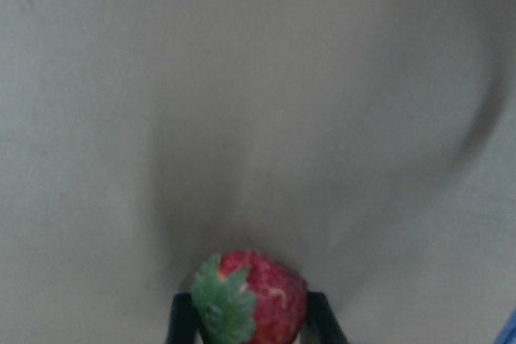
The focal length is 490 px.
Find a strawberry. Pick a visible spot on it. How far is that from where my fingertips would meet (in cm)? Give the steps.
Where the fingertips would meet: pixel (248, 323), depth ≈ 16.0 cm
Strawberry: pixel (248, 299), depth ≈ 13.1 cm
Ahead = object depth − fingertip depth = 13.1 − 16.0 = -2.9 cm
Right of the fingertips ≈ -0.2 cm
Down from the fingertips ≈ -1.7 cm
Distance = √(ahead² + right² + down²) = √((-2.9)² + (-0.2)² + (-1.7)²) = 3.4 cm
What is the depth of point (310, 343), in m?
0.141
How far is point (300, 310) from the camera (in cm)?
13.7
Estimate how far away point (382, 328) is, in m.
0.165
